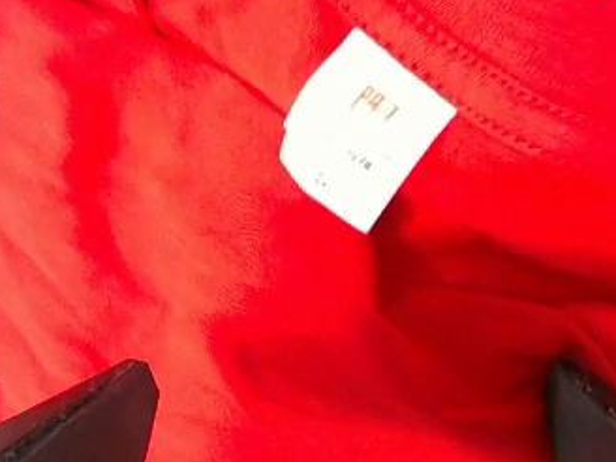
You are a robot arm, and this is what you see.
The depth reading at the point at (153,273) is 16.6 cm.
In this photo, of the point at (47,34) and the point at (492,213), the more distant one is the point at (47,34).
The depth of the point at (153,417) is 15.1 cm.
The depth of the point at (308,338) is 14.8 cm.
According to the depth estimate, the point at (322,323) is 14.7 cm from the camera.
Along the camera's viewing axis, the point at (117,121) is 16.9 cm out.
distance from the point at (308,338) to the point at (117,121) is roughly 6.5 cm
